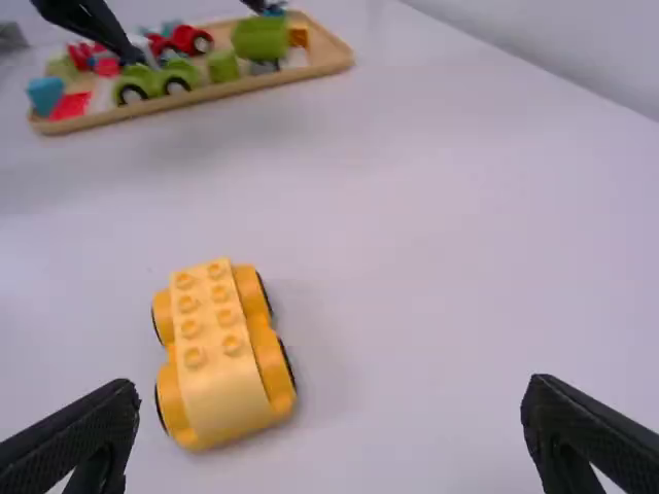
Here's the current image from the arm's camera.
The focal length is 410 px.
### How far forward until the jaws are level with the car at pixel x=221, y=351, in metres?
0.070 m

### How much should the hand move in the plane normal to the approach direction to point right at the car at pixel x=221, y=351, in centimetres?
4.9 cm to the left; 4.4 cm down

